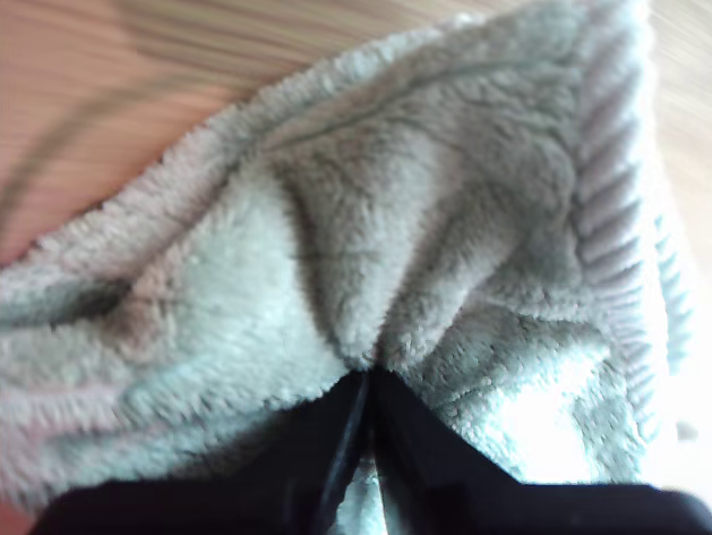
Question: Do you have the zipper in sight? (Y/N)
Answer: N

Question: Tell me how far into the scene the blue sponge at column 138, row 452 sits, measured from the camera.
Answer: not visible

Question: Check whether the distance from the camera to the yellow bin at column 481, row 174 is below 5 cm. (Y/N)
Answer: not found

Question: Find the tea towel and give the pixel.
Answer: column 366, row 222

Question: Relative to the camera, is point column 568, row 240 nearer than point column 61, row 110? (Y/N)
Answer: N

